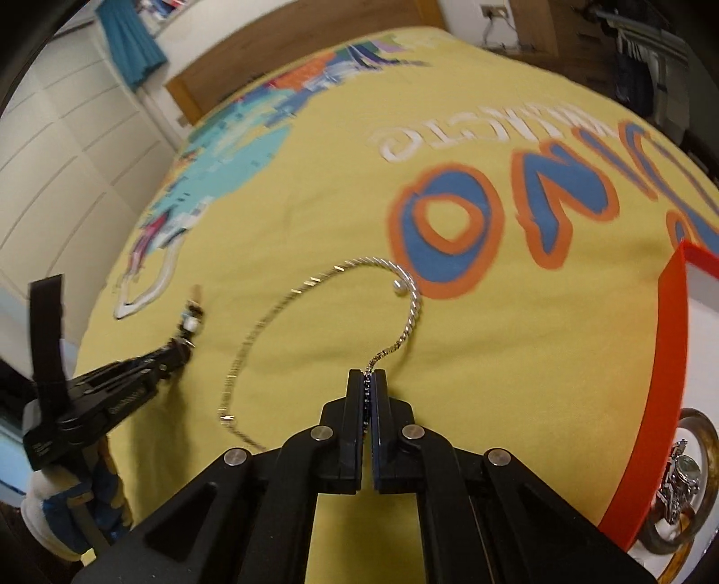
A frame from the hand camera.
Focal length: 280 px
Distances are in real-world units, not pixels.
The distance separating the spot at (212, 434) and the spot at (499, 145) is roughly 316 millimetres.
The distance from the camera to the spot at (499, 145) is 192 millimetres.
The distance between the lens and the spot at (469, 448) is 101 millimetres.
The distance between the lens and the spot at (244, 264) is 220 millimetres.
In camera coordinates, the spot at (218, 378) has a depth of 168 millimetres.
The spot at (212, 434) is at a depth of 147 millimetres.
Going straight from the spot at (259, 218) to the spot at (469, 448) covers 260 millimetres.
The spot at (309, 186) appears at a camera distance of 252 millimetres.
